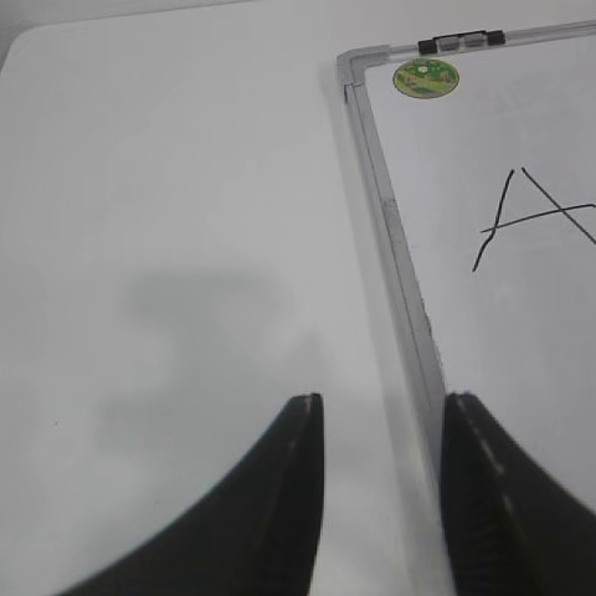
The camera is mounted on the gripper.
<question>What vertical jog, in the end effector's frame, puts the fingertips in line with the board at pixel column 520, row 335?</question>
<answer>86 mm down</answer>
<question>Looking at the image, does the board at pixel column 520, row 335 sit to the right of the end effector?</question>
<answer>yes</answer>
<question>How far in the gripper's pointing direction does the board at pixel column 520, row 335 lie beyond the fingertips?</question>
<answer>227 mm</answer>
